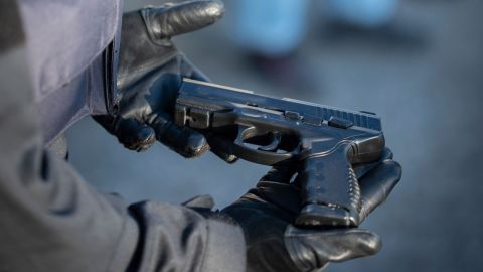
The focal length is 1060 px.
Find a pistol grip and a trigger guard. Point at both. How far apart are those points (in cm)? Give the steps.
Pistol grip: pixel (329, 189), depth ≈ 86.3 cm
Trigger guard: pixel (258, 152), depth ≈ 92.1 cm
Difference in the image plane ≈ 6.5 cm
Depth difference = 92.1 - 86.3 = 5.8 cm
Straight-line distance = √(difference in the image plane² + depth difference²) = √(6.5² + 5.8²) = 8.7 cm
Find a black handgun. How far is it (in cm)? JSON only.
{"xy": [290, 141], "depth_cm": 96.6}
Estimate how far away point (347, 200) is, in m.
0.850
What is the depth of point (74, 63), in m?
0.753
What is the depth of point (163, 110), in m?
0.997
